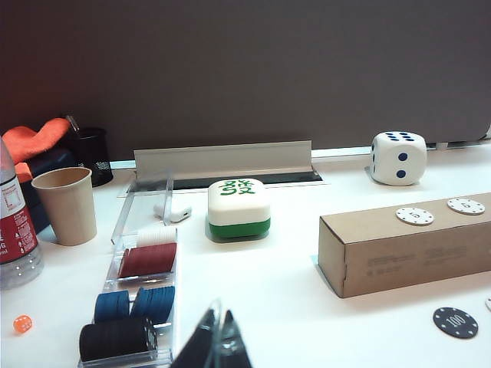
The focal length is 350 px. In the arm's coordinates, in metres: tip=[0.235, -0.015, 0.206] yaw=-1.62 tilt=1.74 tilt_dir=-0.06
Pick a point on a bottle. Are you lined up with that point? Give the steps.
Bottle: at (14, 231)
Going straight down, the gripper lands: below the picture
Gap right in the picture ≈ -0.267 m
Gap up in the picture ≈ 0.273 m
Picture right, in the arm's axes = (cos(yaw), sin(yaw)) = (cos(-1.62), sin(-1.62)) = (-0.049, -0.999)
Picture up, in the arm's axes = (-sin(yaw), cos(yaw)) = (0.999, -0.049)
Move = gap right · picture right + gap up · picture up = -0.267 · (-0.049, -0.999) + 0.273 · (0.999, -0.049) = (0.286, 0.253) m
Goal = tip + move = (0.235, -0.015) + (0.286, 0.253) = (0.521, 0.238) m
Distance to move = √(0.286² + 0.253²) = 0.382 m
Lined up (within 0.02 m)? 0.382 ≥ 0.02, so no
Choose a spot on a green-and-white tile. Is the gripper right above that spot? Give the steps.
Green-and-white tile: at (238, 208)
Going straight down, the gripper lands: below the picture
Gap right in the picture ≈ -0.020 m
Gap up in the picture ≈ 0.351 m
Picture right, in the arm's axes = (cos(yaw), sin(yaw)) = (cos(-1.62), sin(-1.62)) = (-0.049, -0.999)
Picture up, in the arm's axes = (-sin(yaw), cos(yaw)) = (0.999, -0.049)
Move = gap right · picture right + gap up · picture up = -0.020 · (-0.049, -0.999) + 0.351 · (0.999, -0.049) = (0.352, 0.003) m
Goal = tip + move = (0.235, -0.015) + (0.352, 0.003) = (0.587, -0.012) m
Distance to move = √(0.352² + 0.003²) = 0.352 m
Lined up (within 0.02 m)? 0.352 ≥ 0.02, so no
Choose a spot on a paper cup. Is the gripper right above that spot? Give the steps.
Paper cup: at (66, 204)
Going straight down, the gripper lands: below the picture
Gap right in the picture ≈ -0.248 m
Gap up in the picture ≈ 0.350 m
Picture right, in the arm's axes = (cos(yaw), sin(yaw)) = (cos(-1.62), sin(-1.62)) = (-0.049, -0.999)
Picture up, in the arm's axes = (-sin(yaw), cos(yaw)) = (0.999, -0.049)
Move = gap right · picture right + gap up · picture up = -0.248 · (-0.049, -0.999) + 0.350 · (0.999, -0.049) = (0.362, 0.231) m
Goal = tip + move = (0.235, -0.015) + (0.362, 0.231) = (0.597, 0.216) m
Distance to move = √(0.362² + 0.231²) = 0.429 m
Lined up (within 0.02 m)? 0.429 ≥ 0.02, so no
